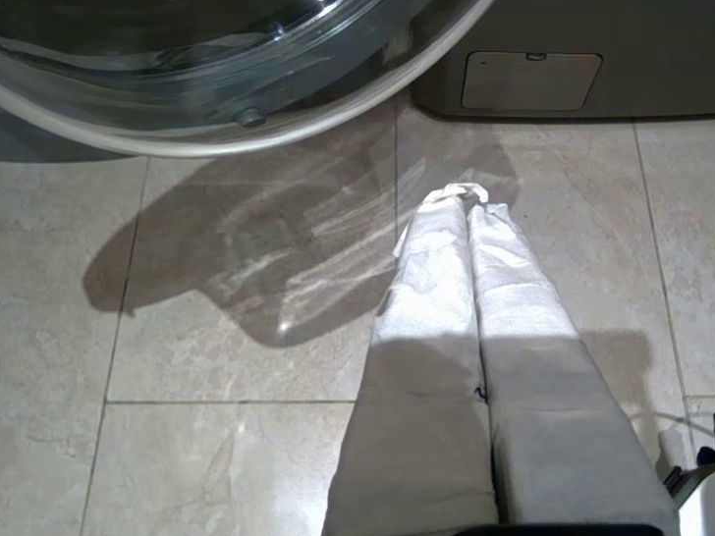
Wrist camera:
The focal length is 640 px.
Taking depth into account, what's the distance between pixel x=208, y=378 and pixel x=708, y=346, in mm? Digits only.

586

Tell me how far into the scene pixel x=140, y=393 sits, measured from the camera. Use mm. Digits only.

745

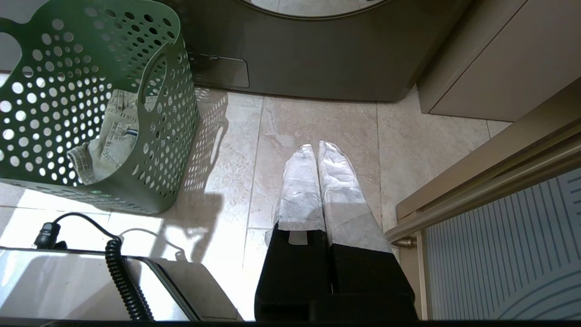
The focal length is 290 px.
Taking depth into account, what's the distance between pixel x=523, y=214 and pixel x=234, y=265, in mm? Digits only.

541

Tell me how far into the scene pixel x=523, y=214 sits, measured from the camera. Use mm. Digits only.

351

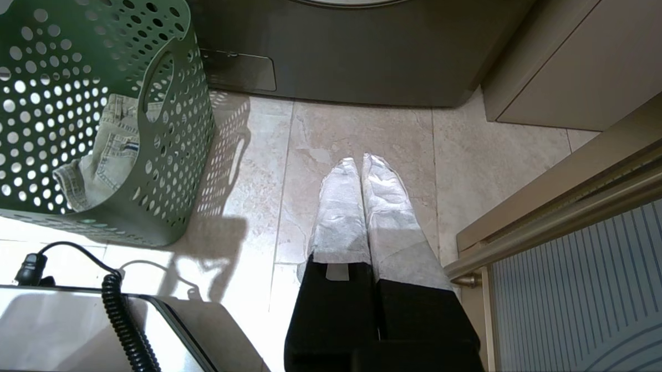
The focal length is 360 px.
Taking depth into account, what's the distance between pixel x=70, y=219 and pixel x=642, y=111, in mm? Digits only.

605

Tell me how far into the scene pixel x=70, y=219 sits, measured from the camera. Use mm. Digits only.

414

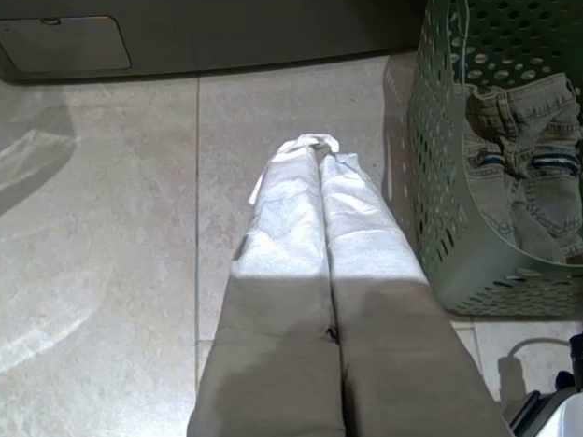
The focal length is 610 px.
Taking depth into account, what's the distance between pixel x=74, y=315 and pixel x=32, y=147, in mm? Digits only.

250

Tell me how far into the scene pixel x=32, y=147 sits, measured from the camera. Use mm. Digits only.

809

